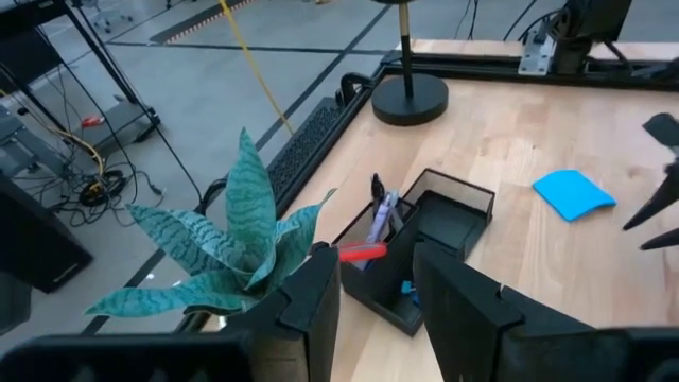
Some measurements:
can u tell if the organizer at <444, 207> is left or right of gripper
right
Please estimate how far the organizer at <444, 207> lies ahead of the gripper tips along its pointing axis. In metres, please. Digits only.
0.373
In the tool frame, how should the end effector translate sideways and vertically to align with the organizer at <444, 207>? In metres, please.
0.138 right, 0.135 down
